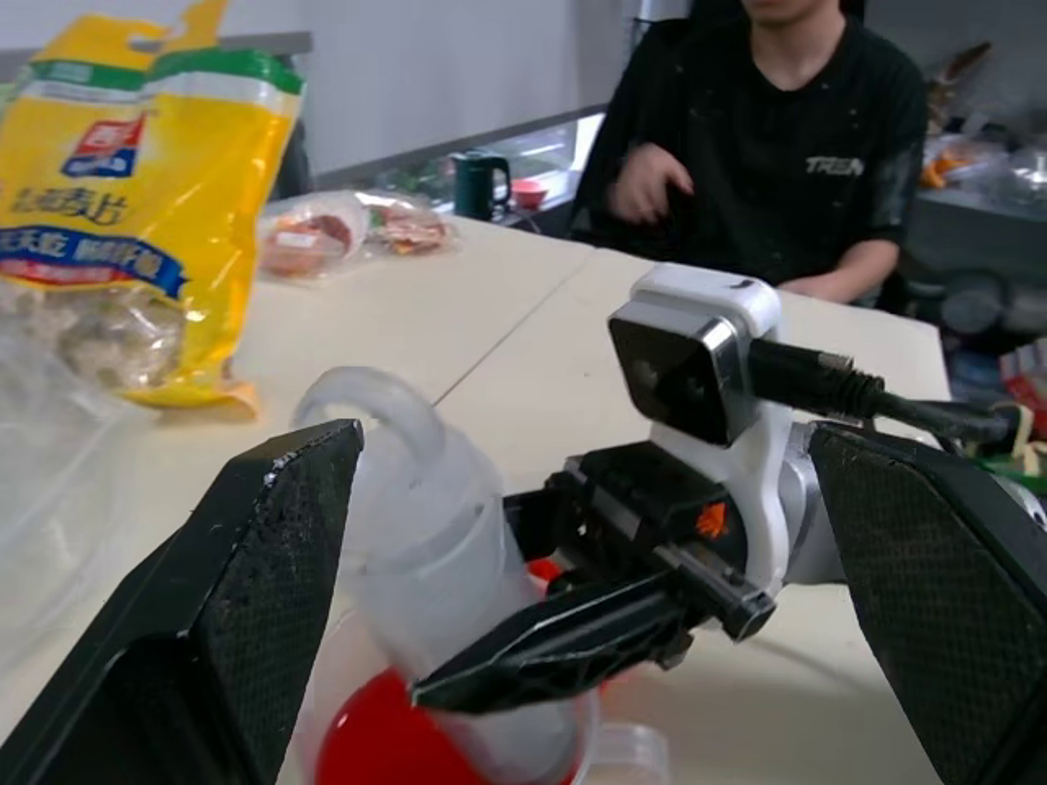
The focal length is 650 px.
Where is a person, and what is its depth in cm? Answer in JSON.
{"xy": [786, 130], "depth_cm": 91.8}
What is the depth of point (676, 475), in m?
0.195
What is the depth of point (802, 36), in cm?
87.5
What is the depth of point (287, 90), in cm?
46.8
